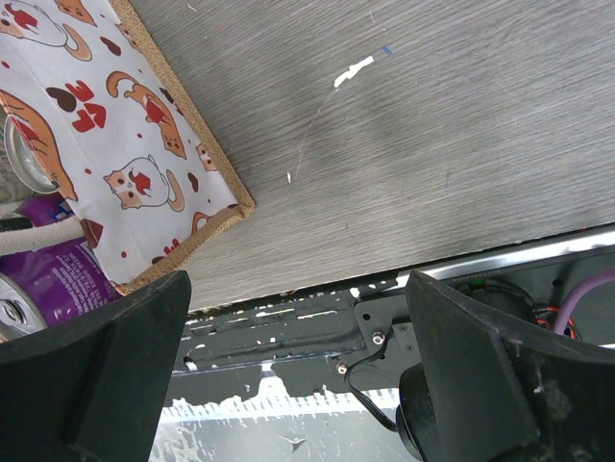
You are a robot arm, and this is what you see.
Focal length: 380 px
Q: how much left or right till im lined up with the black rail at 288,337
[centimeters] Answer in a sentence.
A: The arm's lateral step to align the jaws with the black rail at 288,337 is 1.1 centimeters left.
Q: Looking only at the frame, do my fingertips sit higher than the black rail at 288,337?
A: Yes.
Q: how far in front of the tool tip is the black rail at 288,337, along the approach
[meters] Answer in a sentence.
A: The approach depth from the fingertips to the black rail at 288,337 is about 0.074 meters.
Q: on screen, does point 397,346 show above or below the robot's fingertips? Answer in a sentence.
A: In the image, point 397,346 is below the robot's fingertips.
